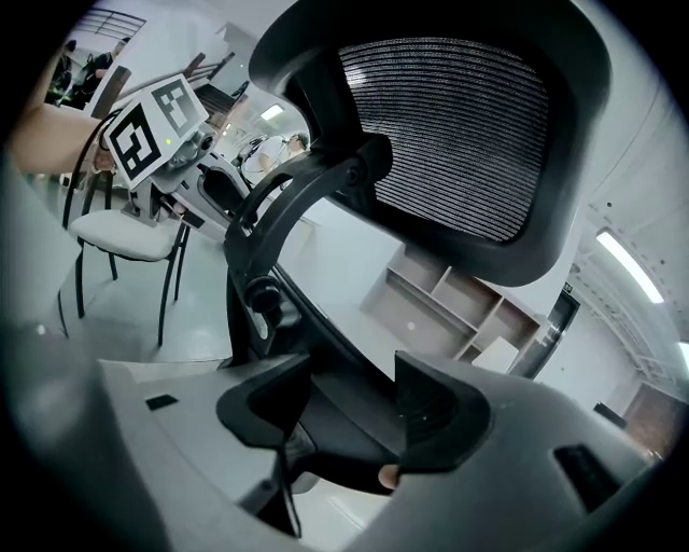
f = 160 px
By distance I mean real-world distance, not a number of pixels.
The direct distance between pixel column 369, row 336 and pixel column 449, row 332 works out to 450 millimetres.
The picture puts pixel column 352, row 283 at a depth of 1118 millimetres.
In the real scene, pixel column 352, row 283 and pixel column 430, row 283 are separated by 501 millimetres, point to point.
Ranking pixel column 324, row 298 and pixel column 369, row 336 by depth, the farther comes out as pixel column 324, row 298.
